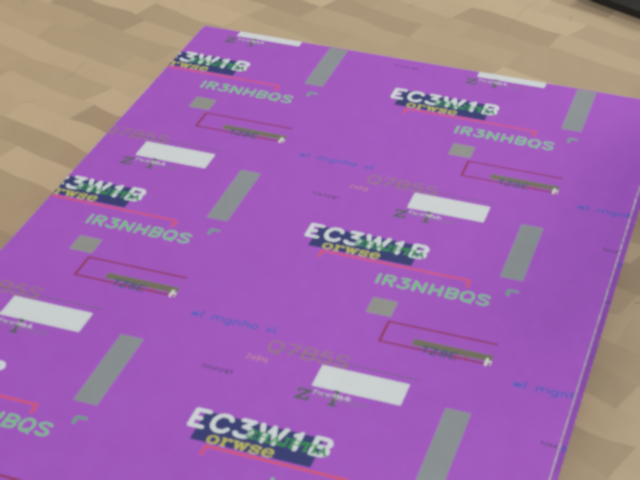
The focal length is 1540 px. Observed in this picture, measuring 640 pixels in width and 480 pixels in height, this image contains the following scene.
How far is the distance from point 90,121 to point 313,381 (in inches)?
6.43

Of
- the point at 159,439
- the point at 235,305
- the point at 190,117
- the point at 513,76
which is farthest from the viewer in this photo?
the point at 513,76

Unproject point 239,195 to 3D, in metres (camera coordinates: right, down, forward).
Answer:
(-0.022, -0.012, 0.414)

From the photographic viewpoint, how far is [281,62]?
1.568 feet

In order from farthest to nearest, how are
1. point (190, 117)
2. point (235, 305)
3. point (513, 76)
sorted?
1. point (513, 76)
2. point (190, 117)
3. point (235, 305)

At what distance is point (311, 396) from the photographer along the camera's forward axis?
345 mm

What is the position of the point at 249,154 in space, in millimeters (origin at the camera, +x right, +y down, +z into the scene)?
(-20, -24, 432)

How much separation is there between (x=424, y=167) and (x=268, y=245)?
0.06 metres

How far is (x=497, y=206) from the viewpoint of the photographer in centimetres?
41.2

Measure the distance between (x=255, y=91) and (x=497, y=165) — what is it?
80 mm

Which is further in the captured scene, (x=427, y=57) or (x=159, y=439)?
(x=427, y=57)

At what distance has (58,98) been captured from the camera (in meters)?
0.49

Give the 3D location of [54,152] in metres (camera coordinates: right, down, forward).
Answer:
(-0.080, -0.026, 0.464)

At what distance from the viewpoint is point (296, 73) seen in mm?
472

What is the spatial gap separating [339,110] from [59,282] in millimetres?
113

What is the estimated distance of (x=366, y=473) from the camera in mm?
324

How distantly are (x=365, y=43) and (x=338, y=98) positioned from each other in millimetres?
73

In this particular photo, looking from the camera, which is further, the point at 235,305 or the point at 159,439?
the point at 235,305

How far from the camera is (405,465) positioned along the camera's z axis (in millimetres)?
327

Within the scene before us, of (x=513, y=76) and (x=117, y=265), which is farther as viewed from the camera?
(x=513, y=76)

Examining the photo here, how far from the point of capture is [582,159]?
1.419 ft

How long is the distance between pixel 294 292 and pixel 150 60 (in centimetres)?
16.3

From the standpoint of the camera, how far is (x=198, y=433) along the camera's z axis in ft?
1.09
